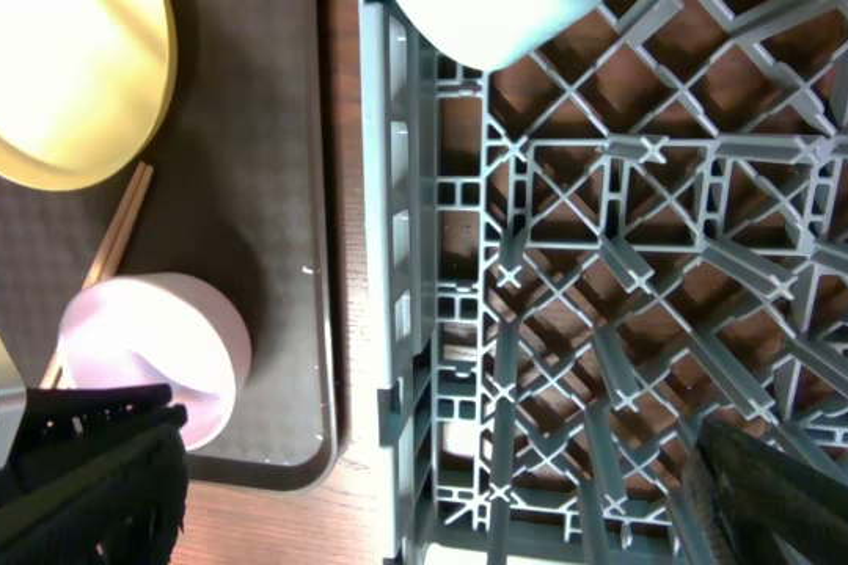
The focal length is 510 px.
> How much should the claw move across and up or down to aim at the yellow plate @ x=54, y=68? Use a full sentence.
Aiming the tool tip at the yellow plate @ x=54, y=68 without moving forward requires 23.8 centimetres left and 6.1 centimetres up.
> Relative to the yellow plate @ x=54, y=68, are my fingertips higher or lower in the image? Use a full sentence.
The fingertips are lower in the image.
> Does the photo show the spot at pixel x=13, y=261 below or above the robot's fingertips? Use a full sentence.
In the photo, the spot at pixel x=13, y=261 is above the robot's fingertips.
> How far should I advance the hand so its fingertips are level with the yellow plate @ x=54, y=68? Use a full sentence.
The fingertips would come level with the yellow plate @ x=54, y=68 after a forward move of 27.2 centimetres.
